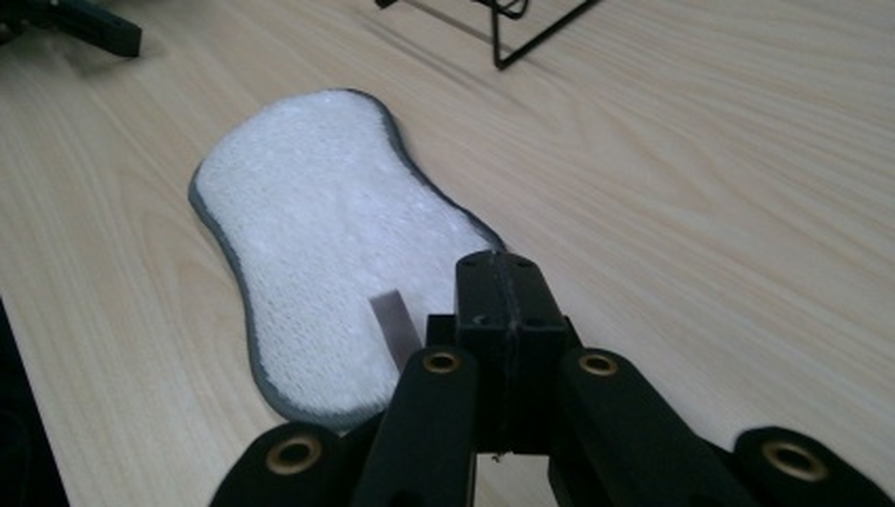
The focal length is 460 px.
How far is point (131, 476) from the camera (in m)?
0.153
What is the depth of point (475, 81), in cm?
24.2
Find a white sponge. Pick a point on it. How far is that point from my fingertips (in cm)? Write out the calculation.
Where the fingertips would meet: at (483, 280), depth ≈ 11.2 cm
White sponge: at (334, 224), depth ≈ 19.0 cm
Ahead = object depth − fingertip depth = 19.0 − 11.2 = 7.8 cm
Right of the fingertips ≈ -5.5 cm
Down from the fingertips ≈ -1.8 cm
Total distance = √(ahead² + right² + down²) = √(7.8² + (-5.5)² + (-1.8)²) = 9.7 cm
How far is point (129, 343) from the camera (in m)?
0.182
